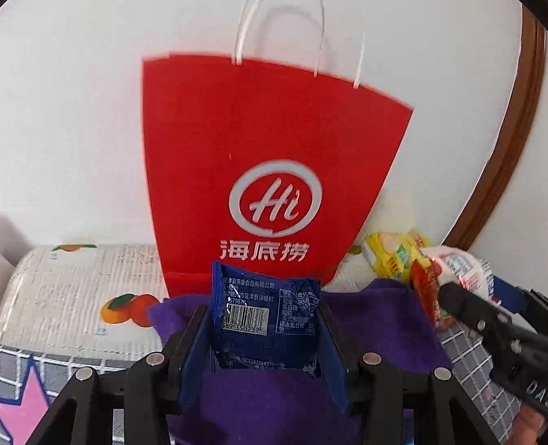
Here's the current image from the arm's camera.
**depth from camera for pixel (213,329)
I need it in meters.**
0.101 meters

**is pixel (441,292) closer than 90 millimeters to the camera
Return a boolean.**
False

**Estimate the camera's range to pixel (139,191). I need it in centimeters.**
30.2 centimeters

